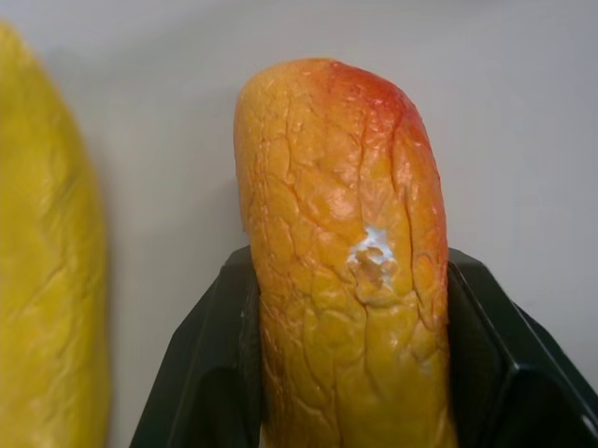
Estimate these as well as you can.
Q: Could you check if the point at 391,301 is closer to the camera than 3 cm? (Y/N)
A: N
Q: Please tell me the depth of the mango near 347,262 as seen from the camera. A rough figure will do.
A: Somewhere near 6 cm.
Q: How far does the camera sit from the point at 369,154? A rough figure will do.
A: Estimated at 7 cm.
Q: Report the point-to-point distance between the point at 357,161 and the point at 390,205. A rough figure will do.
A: Roughly 1 cm in a straight line.
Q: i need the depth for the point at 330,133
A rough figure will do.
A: That's 7 cm.
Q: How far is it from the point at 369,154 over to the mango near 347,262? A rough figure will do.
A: roughly 2 cm
